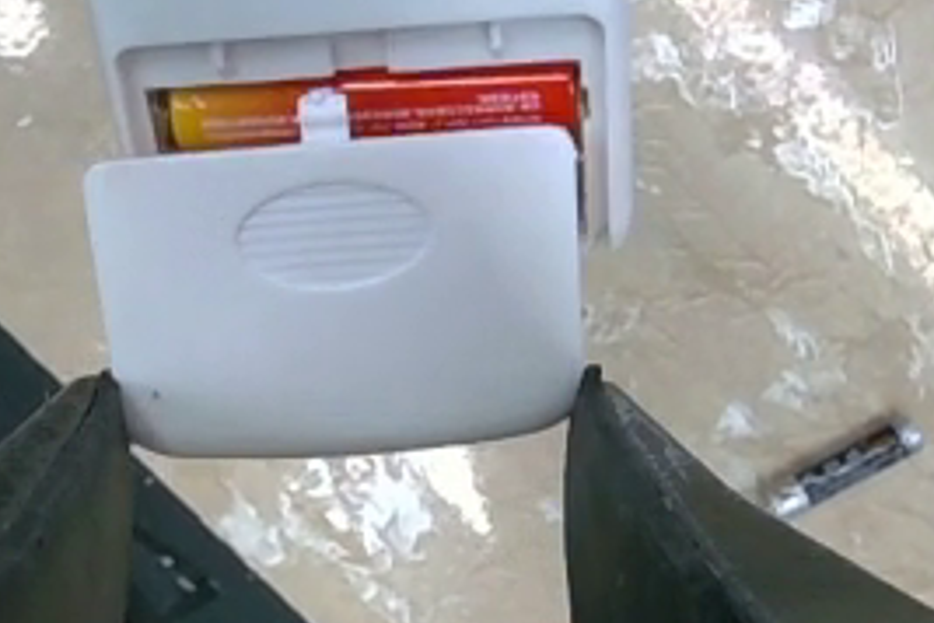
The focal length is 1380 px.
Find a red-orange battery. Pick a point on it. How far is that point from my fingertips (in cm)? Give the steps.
Where the fingertips would meet: at (350, 407), depth ≈ 14.9 cm
Red-orange battery: at (369, 106), depth ≈ 13.7 cm
Ahead = object depth - fingertip depth = 13.7 - 14.9 = -1.2 cm
Right of the fingertips ≈ 0.2 cm
Down from the fingertips ≈ -3.1 cm
Total distance = sqrt(ahead^2 + right^2 + down^2) = sqrt((-1.2)^2 + 0.2^2 + (-3.1)^2) = 3.3 cm
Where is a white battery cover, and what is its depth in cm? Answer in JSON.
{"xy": [334, 292], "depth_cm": 13.9}
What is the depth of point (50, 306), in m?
0.368
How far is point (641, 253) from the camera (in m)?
0.357
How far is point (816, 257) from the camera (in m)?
0.355
